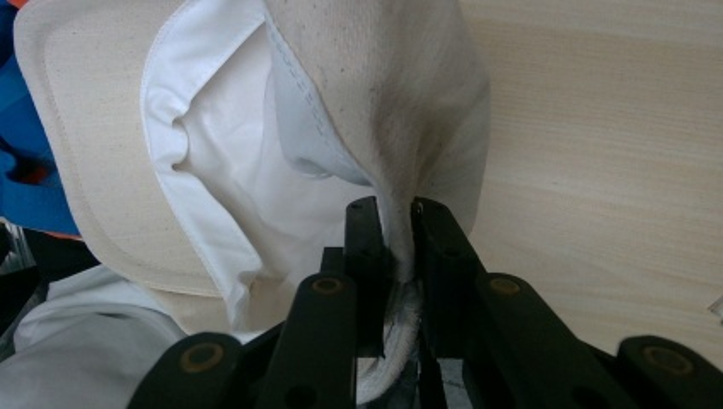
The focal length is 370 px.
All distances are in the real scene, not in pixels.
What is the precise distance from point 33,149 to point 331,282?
0.25m

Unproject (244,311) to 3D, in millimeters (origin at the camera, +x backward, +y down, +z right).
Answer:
(-236, 68, -74)

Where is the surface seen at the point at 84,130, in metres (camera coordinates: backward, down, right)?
(-0.199, -0.040, -0.150)

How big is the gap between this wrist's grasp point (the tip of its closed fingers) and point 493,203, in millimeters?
127

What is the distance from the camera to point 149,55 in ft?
0.65

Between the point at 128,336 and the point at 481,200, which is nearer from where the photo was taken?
the point at 481,200

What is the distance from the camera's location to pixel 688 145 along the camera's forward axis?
18.7cm

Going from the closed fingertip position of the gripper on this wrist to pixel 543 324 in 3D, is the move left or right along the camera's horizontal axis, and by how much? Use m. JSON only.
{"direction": "right", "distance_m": 0.021}

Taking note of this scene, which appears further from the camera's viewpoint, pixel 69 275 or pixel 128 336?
pixel 69 275

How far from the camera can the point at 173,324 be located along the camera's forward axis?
0.35m

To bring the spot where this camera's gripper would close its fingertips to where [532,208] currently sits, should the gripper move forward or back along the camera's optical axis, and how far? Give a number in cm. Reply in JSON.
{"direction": "forward", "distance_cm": 10.2}

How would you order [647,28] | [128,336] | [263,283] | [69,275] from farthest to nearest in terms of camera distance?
[69,275]
[128,336]
[263,283]
[647,28]

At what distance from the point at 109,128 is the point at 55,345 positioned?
0.25m

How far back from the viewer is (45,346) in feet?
1.07

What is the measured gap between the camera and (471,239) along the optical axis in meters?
0.23

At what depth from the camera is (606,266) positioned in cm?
21.8

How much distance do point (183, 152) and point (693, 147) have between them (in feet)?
0.91

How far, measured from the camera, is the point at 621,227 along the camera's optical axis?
208mm

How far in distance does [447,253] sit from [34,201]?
27.2 centimetres

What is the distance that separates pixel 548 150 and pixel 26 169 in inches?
12.41

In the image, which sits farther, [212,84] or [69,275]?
[69,275]

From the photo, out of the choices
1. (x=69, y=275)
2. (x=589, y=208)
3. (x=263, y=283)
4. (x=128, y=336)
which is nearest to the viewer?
(x=589, y=208)

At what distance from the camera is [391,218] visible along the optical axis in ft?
0.30

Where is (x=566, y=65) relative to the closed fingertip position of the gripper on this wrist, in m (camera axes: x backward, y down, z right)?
(-0.073, -0.076, 0.095)

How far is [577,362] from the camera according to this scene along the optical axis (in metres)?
0.05

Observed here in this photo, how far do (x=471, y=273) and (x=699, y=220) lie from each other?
0.20 metres

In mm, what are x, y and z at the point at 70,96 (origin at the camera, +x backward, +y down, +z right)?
(-189, -56, -150)
